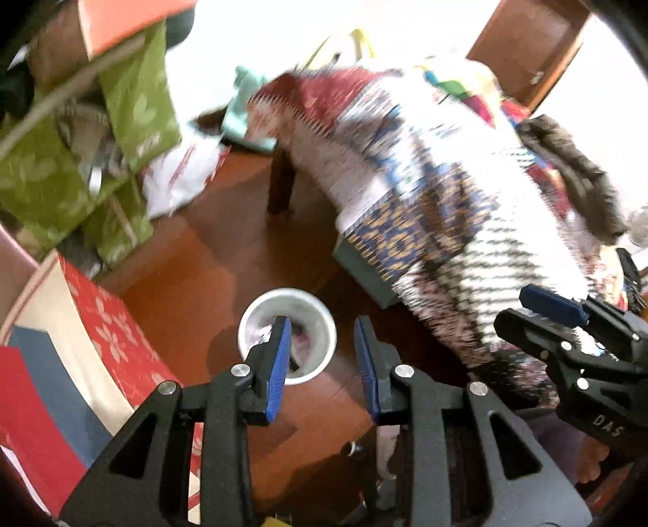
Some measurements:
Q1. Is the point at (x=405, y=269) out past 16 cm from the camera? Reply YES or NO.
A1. YES

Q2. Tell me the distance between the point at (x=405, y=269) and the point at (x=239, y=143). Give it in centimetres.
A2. 79.6 cm

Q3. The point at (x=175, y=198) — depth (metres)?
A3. 0.663 m

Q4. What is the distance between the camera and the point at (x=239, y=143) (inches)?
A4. 33.4 in

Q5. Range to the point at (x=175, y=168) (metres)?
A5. 0.604 m

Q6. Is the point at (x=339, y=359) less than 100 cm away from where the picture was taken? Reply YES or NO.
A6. YES

